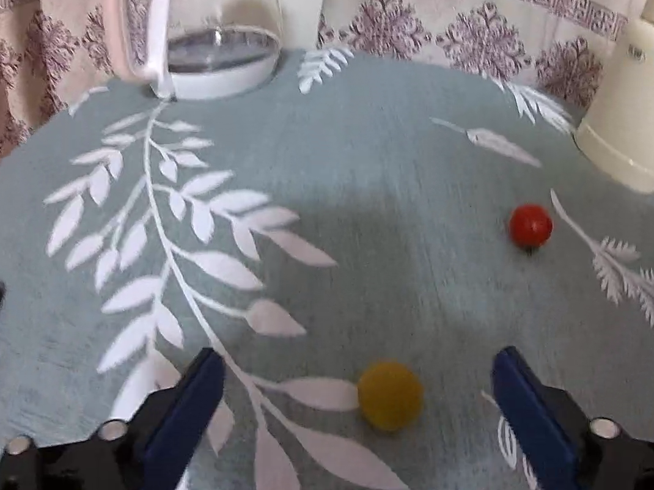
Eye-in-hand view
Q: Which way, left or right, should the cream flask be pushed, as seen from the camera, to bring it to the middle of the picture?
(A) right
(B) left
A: B
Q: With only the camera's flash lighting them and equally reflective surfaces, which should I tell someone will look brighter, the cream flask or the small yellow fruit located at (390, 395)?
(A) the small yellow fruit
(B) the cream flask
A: A
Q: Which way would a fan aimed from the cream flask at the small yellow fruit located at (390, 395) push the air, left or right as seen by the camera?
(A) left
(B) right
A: A
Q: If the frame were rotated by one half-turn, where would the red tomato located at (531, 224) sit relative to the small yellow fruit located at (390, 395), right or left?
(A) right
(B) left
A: B
